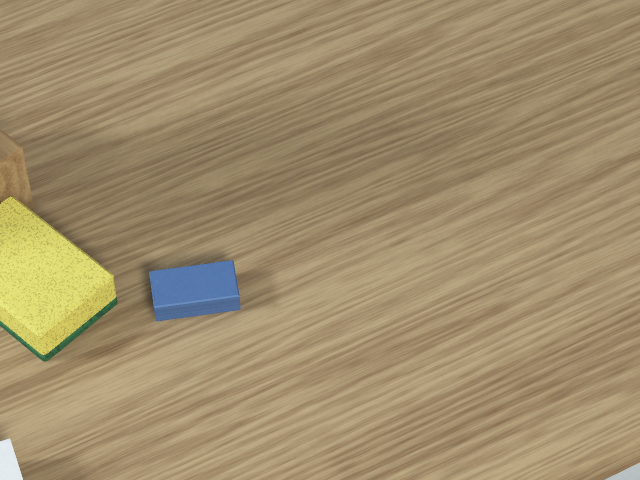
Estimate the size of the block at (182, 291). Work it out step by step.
True span ~ 5.1 cm
Opposite edges: (152, 296), (237, 284)
Span in pixels = sqrt((237 - 152)**2 + (296 - 284)**2) = 86 px
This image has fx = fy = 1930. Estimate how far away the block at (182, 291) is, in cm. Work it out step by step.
Distance from the camera = focal length * true span / span in pixels = 1930 * 5.1 / 86 = 114.5 cm
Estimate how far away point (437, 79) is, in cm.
127.2
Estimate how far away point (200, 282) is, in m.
1.151
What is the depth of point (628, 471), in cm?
192.5
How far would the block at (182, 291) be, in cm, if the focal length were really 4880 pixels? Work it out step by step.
Distance from the camera = focal length * true span / span in pixels = 4880 * 5.1 / 86 = 289.4 cm
